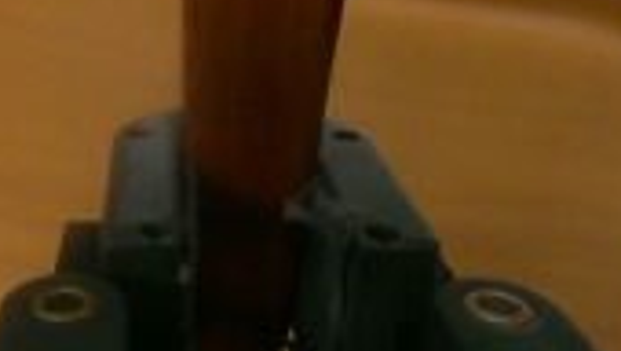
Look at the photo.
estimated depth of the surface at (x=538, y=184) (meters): 0.205
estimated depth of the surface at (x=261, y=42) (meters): 0.074
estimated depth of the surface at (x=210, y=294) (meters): 0.090
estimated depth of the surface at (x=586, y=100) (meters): 0.211
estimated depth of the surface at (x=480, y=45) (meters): 0.219
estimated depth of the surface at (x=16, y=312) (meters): 0.066
